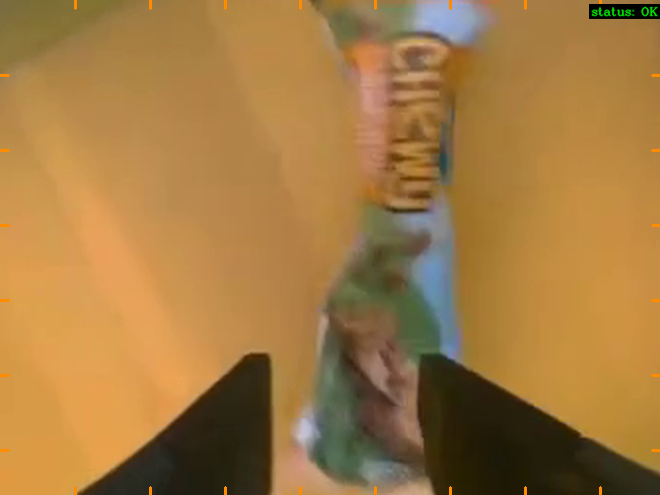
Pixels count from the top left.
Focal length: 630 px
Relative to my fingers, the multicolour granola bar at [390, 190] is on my right.
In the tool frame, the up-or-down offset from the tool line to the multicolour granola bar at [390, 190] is 1 inch up.
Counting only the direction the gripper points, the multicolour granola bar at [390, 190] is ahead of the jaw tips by 2 inches.
